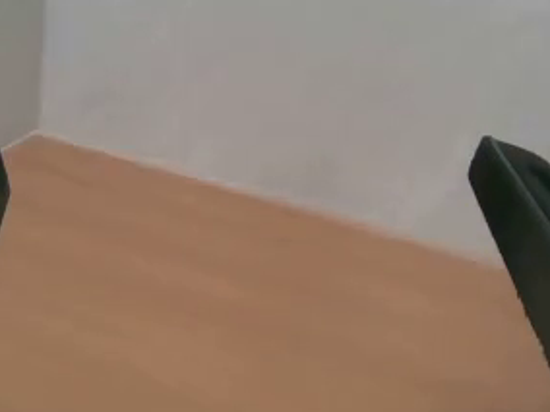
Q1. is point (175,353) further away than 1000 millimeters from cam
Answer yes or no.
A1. no

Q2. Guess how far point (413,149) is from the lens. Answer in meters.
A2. ~0.948 meters

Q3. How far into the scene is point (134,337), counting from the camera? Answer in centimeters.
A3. ~62.7 centimeters

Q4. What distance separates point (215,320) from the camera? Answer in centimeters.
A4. ~68.5 centimeters

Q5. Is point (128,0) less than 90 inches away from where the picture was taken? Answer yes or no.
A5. yes

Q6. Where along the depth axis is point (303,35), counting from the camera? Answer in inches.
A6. ~35.5 inches

